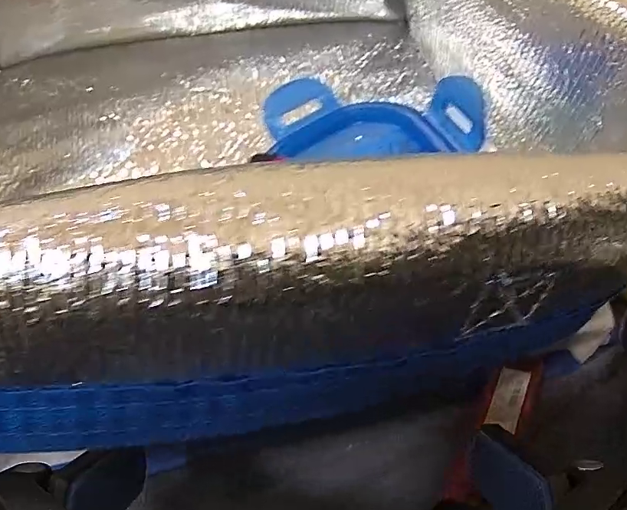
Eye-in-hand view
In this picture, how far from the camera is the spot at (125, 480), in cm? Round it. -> 11
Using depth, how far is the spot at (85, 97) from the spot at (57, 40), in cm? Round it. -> 4
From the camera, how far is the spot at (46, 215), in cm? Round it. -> 9
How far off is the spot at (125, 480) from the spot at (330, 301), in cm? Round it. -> 6
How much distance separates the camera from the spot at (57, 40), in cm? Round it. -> 27
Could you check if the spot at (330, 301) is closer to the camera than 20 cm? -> yes
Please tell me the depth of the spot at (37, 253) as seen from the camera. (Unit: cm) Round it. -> 9
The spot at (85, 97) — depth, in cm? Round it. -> 29
